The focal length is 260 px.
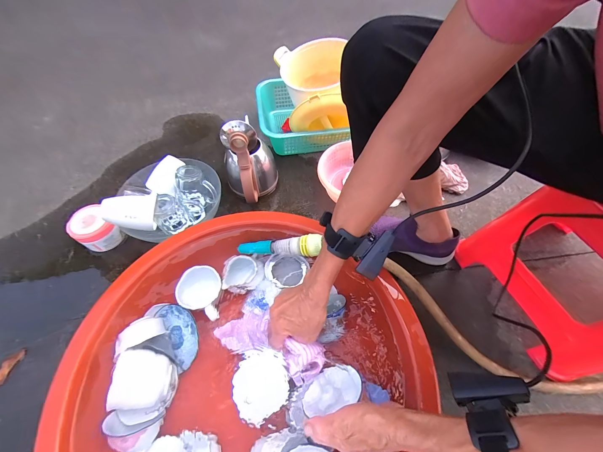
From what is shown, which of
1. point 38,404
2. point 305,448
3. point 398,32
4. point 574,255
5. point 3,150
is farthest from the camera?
point 3,150

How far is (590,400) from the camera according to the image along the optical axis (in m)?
0.448

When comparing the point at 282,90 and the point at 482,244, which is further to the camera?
the point at 282,90

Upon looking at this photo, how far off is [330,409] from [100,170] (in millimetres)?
885

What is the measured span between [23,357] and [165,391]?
1.119ft

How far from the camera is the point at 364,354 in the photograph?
0.405 metres

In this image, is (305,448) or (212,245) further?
(212,245)

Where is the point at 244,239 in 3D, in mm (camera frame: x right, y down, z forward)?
(-114, 28, 518)

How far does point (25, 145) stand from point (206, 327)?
96.1 cm

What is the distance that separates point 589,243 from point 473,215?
0.293m

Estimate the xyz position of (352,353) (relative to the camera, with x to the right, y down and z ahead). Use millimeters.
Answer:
(81, 203, 408)

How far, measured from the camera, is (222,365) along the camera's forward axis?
37.5 cm

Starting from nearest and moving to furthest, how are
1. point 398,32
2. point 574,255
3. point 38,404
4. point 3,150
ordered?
point 398,32 → point 38,404 → point 574,255 → point 3,150

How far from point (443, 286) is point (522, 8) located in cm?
51.2

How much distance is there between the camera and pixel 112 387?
381mm

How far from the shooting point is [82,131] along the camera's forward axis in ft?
2.845

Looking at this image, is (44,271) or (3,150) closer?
(44,271)

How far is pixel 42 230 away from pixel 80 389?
0.507 meters

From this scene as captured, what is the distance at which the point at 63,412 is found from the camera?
13.59 inches

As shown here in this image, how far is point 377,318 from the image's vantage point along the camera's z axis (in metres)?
0.427

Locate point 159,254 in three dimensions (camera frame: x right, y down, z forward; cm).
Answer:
(-26.5, 5.3, 47.9)

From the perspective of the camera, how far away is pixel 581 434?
0.193 m

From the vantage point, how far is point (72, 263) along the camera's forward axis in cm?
60.9
